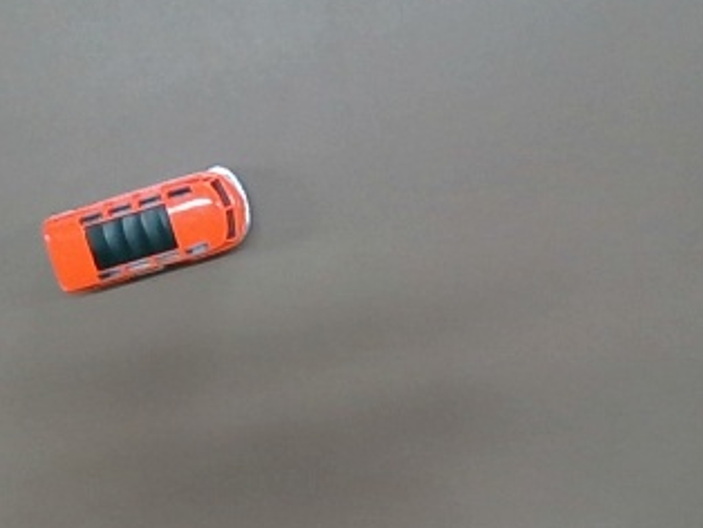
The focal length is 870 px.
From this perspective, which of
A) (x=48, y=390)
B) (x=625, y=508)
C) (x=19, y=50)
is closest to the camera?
(x=19, y=50)

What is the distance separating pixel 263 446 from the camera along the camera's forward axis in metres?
0.586

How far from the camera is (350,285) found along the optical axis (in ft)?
1.882

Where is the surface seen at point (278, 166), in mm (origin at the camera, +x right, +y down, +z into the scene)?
(-47, -62, 558)

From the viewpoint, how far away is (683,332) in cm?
59.7

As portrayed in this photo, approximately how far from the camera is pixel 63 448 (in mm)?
574

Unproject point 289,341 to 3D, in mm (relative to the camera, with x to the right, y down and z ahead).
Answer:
(-42, 52, 576)

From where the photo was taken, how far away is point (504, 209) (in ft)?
1.882

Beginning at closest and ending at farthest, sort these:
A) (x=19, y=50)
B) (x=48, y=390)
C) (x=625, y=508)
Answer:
1. (x=19, y=50)
2. (x=48, y=390)
3. (x=625, y=508)

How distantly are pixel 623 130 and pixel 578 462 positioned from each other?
0.739 feet

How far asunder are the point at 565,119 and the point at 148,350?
1.014ft

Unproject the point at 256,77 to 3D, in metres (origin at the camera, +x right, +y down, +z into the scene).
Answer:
(-0.060, -0.117, 0.548)

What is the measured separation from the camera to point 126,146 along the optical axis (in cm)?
54.7

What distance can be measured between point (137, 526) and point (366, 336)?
0.680 feet

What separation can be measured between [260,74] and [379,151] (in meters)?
0.089

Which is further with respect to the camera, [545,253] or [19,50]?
[545,253]

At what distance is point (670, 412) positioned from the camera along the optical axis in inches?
23.84

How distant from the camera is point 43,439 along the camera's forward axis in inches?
22.51

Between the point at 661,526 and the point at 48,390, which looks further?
the point at 661,526

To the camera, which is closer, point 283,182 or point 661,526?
point 283,182

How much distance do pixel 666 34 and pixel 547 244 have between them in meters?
0.150

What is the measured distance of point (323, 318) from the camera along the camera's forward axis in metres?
0.575

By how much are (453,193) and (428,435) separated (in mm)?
165
